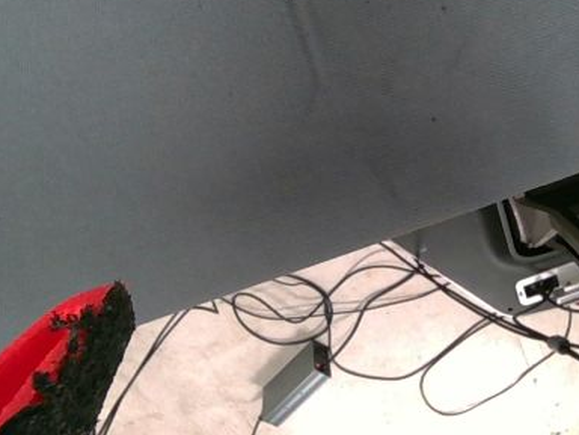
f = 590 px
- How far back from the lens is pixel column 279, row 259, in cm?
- Roughly 22.6 centimetres
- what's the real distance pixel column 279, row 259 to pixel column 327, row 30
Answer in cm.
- Roughly 8.8 centimetres
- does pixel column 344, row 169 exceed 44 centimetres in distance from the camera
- No
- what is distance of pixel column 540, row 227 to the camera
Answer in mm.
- Roughly 812 millimetres
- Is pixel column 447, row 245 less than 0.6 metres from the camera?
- No
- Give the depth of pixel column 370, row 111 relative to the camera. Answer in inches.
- Roughly 7.7 inches
